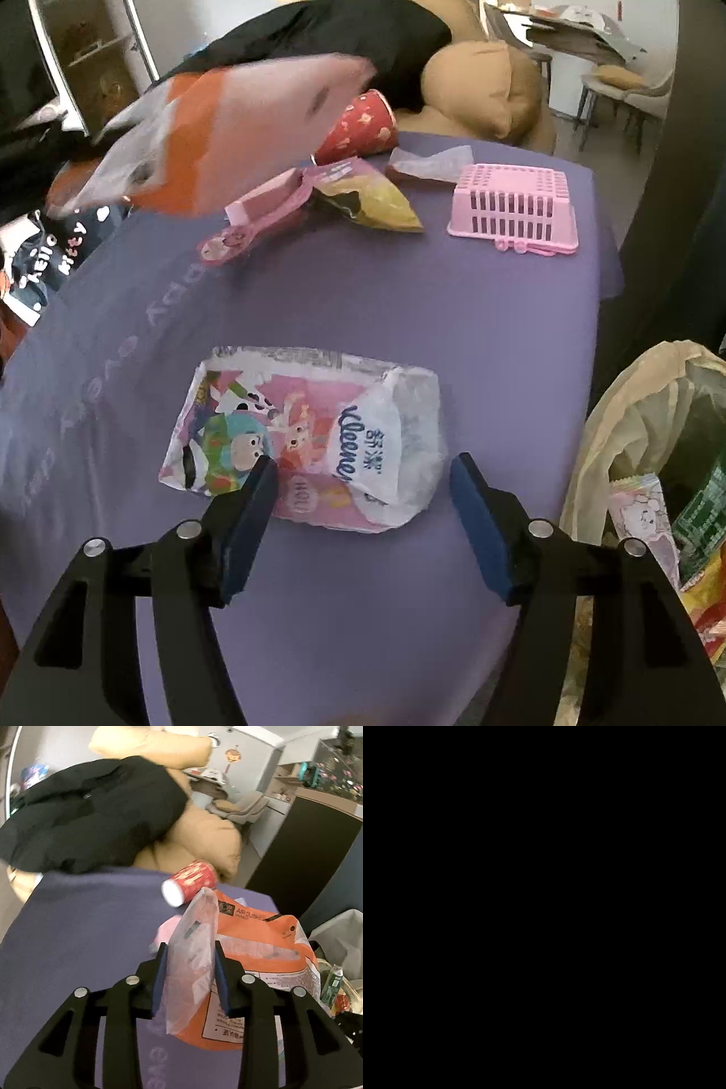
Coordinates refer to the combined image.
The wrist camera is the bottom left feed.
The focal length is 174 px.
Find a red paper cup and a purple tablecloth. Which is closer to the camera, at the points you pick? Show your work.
Red paper cup: pixel (190, 885), depth ~ 28.7 cm
Purple tablecloth: pixel (78, 939), depth ~ 20.6 cm
Comparison: 20.6 < 28.7
Answer: purple tablecloth
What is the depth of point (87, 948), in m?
0.204
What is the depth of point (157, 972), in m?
0.084
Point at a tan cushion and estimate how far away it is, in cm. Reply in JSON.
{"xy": [205, 838], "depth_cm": 46.8}
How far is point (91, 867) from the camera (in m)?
0.301
